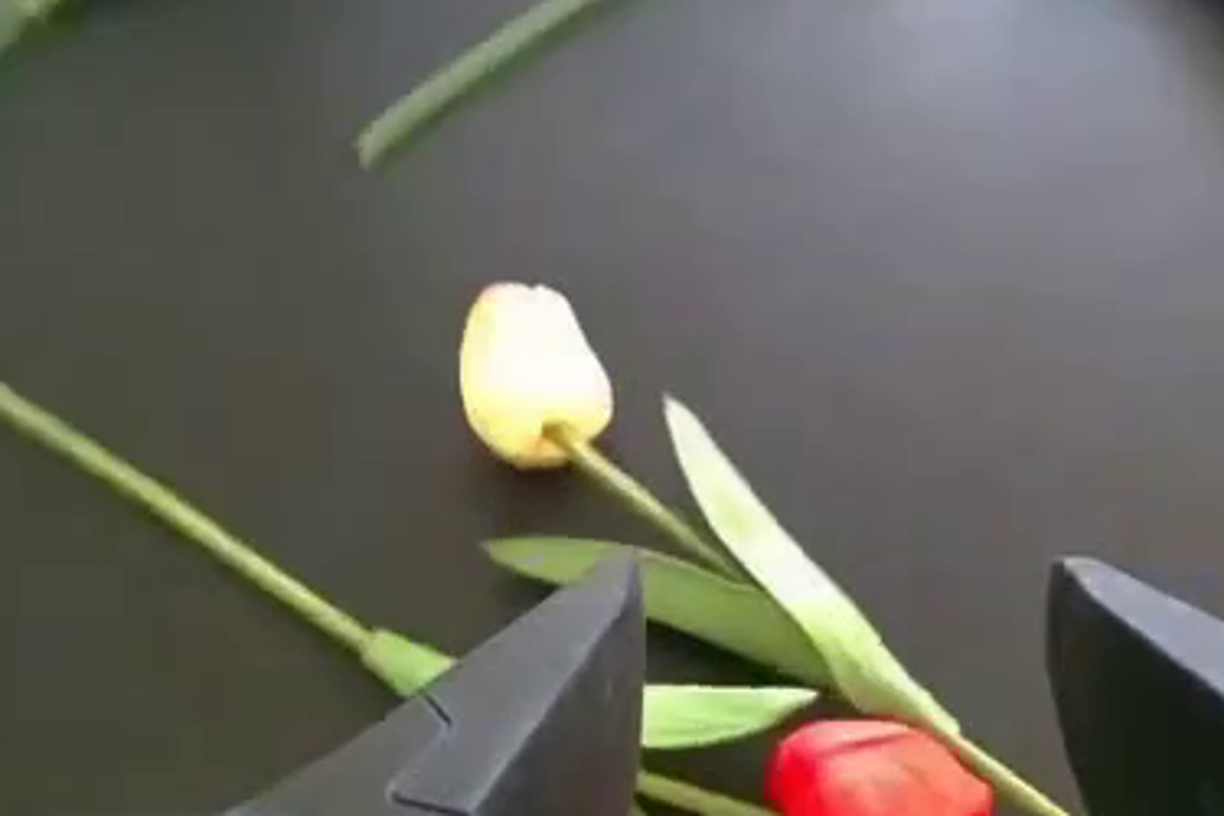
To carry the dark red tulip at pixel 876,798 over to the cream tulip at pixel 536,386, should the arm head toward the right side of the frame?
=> no
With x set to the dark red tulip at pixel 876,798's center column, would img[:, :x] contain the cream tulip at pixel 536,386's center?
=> yes
